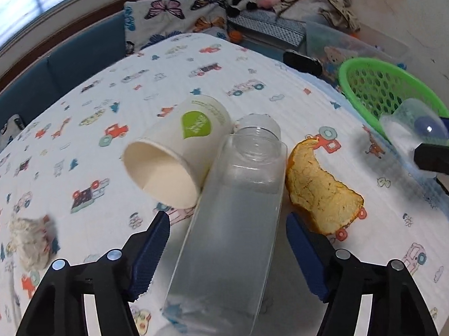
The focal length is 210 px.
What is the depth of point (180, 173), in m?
0.18
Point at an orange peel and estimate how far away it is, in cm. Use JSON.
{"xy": [320, 188], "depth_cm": 13.6}
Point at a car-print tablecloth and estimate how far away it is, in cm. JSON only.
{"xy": [193, 68], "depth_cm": 31.7}
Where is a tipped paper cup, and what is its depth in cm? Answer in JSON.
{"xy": [176, 154], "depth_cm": 11.8}
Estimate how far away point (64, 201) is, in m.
0.18
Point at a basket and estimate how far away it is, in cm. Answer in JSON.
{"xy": [370, 63], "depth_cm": 30.2}
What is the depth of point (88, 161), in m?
0.21
